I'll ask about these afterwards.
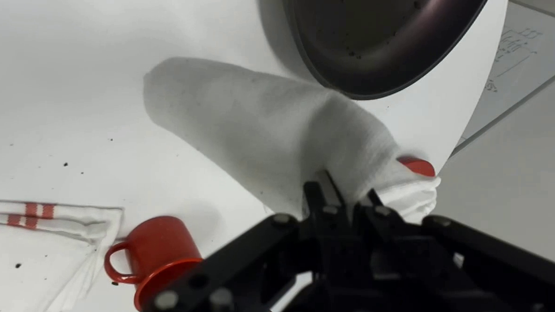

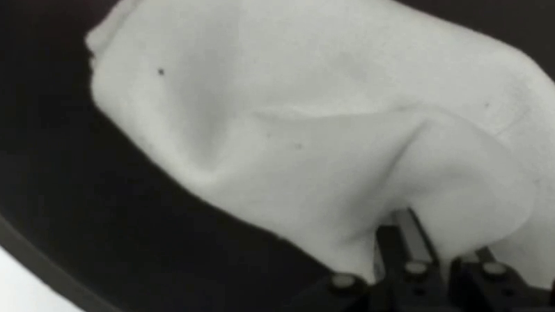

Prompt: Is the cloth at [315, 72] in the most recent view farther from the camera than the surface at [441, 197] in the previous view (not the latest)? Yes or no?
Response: no

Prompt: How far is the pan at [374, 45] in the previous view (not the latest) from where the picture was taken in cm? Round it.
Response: ~45 cm

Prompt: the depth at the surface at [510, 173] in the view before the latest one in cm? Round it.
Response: ~104 cm

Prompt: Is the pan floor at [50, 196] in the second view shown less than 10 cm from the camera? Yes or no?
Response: no

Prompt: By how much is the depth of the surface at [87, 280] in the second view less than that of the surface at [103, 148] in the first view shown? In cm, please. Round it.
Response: 19 cm

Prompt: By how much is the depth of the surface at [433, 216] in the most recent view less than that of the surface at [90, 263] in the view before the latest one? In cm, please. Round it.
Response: 24 cm

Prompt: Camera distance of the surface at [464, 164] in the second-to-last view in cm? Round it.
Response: ~111 cm

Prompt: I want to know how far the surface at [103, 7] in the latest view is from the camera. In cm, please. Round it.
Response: ~17 cm

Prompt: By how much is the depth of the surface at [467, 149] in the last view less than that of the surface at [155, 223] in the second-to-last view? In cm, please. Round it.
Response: 27 cm

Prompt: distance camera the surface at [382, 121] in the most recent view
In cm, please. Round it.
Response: ~15 cm

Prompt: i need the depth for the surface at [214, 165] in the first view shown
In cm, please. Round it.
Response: ~43 cm

